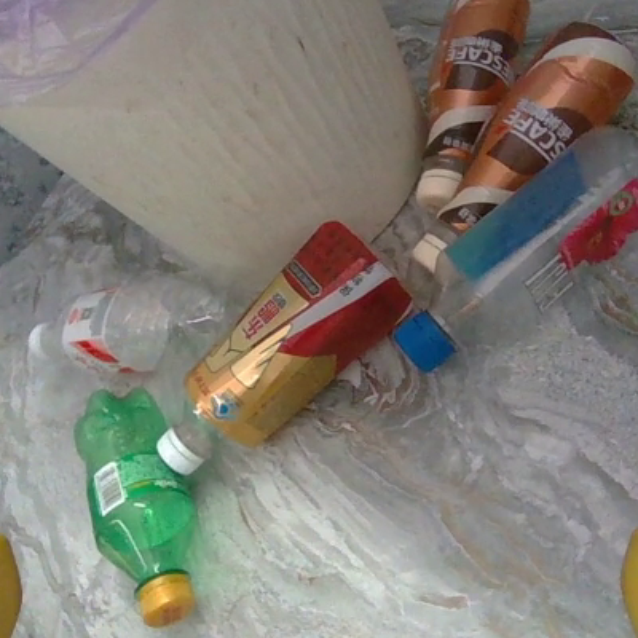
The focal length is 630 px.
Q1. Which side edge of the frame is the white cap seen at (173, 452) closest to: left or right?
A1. Left

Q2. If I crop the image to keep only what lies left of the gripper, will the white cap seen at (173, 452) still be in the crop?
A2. Yes

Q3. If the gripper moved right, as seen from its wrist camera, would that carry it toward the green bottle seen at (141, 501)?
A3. No

